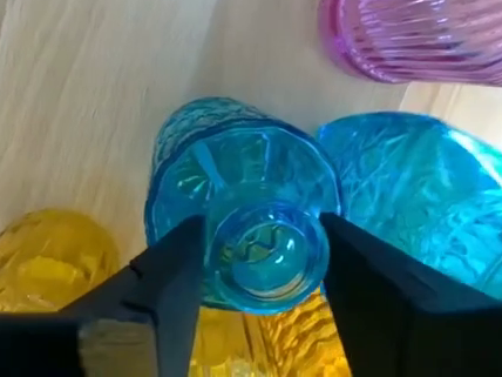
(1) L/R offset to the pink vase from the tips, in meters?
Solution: right 0.056 metres
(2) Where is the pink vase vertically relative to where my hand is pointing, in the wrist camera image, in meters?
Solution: up 0.057 metres
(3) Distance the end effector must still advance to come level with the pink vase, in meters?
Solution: 0.027 metres
